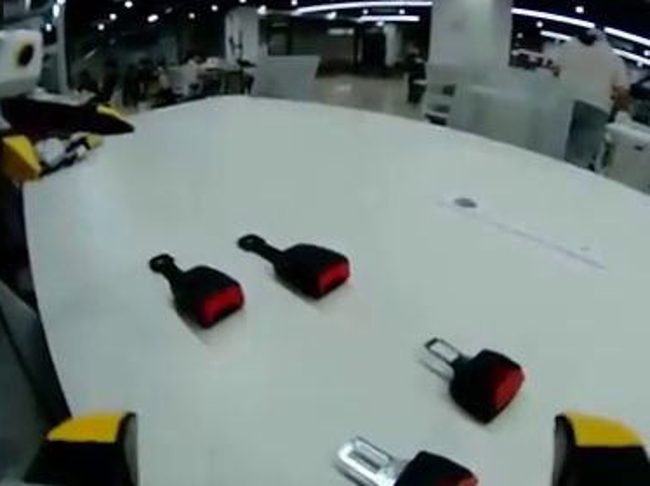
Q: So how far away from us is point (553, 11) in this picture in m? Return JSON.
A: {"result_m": 4.56}
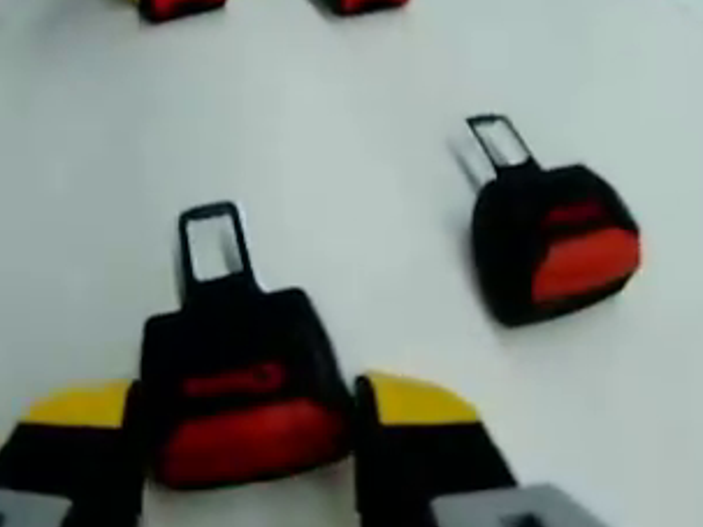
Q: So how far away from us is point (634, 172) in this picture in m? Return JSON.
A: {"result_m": 0.20}
